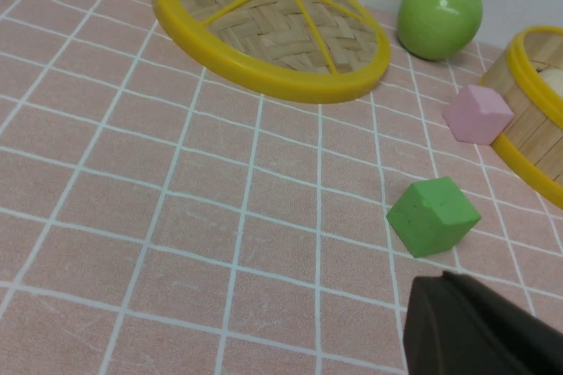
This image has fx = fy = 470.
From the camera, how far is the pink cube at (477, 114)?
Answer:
37.8 centimetres.
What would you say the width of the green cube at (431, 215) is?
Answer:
4.7 centimetres.
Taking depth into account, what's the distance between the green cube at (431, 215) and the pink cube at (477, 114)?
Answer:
15.1 centimetres.
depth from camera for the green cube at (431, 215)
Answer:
27.2 centimetres.
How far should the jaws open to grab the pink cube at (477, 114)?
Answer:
4.8 centimetres.
